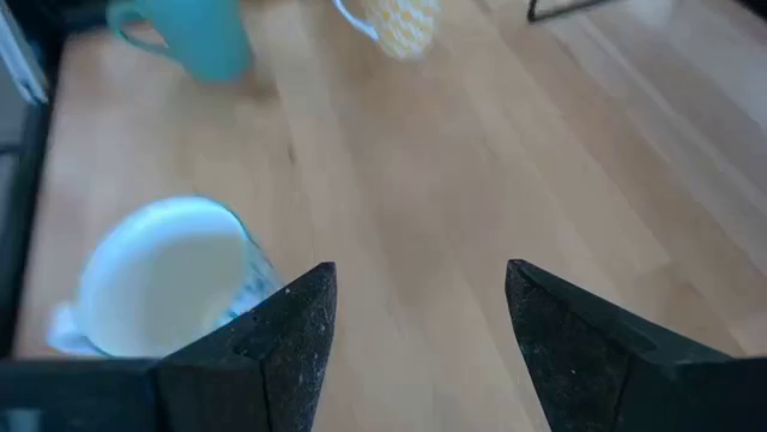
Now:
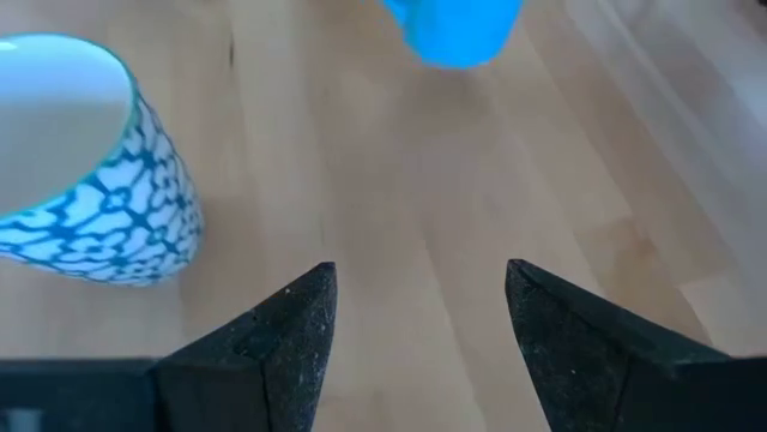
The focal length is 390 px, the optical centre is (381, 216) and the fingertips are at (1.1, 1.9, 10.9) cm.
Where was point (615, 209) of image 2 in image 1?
[652, 256]
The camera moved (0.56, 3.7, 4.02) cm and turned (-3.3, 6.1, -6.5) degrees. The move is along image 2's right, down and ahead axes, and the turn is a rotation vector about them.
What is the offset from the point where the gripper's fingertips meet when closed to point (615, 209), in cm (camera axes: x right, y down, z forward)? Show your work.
Same point in image 1: (652, 256)
Lens distortion: small
With the camera's turn undone = (652, 256) rotated by (3.3, -6.1, 6.5) degrees = (589, 258)
Disparity in y = 258 − 209 = 49 px
Pixels from centre = 258 − 216 = 42 px
Depth = (focal length × move down − pixels from centre × move ahead) / disparity = (390 × 3.7 − 42 × 4.02) / 49 = (1443 − 168.84) / 49 = 1274.16 / 49 = 26.0 cm
Right of the camera ≈ 15.8 cm
Down from the camera ≈ -0.5 cm
Offset = (right, down, depth) − fingertips = (15.8, -0.5, 26.0) − (1.1, 1.9, 10.9) = (14.7, -2.4, 15.1) cm
Is that point where the fingertips would close? no
